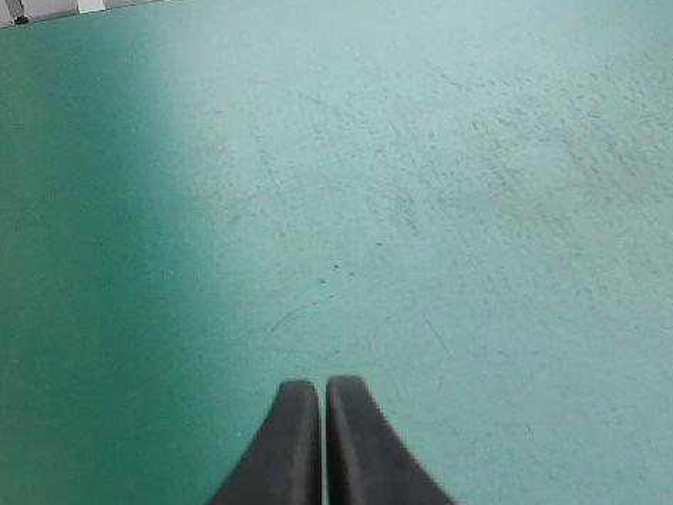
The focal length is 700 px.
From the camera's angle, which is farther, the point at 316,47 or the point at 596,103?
the point at 316,47

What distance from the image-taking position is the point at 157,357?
0.344m

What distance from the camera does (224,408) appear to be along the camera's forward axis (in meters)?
0.319

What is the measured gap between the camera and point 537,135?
466mm

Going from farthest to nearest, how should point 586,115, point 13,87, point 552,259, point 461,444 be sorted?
point 13,87
point 586,115
point 552,259
point 461,444

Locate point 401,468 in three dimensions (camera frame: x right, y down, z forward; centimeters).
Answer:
(0.8, 2.6, 8.7)

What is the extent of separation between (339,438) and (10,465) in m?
0.262

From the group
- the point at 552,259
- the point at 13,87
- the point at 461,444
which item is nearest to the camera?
the point at 461,444

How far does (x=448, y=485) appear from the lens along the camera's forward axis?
28.3 centimetres

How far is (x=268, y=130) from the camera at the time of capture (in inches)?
19.54

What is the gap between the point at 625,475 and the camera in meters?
0.283

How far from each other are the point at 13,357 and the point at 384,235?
0.676 feet

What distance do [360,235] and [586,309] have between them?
126mm

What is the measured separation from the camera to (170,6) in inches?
26.65

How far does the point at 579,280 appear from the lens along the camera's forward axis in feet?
1.196

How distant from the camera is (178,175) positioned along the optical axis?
460 millimetres

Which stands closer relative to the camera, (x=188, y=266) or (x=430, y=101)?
(x=188, y=266)

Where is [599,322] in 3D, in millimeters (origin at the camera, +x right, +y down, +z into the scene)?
(125, 33, 342)

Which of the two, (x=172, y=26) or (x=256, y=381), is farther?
(x=172, y=26)

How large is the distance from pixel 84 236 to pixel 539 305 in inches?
10.36

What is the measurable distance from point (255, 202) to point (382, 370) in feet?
0.502

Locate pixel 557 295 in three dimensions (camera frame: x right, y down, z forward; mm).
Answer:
(110, 21, 358)

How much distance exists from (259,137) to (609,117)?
0.772 feet
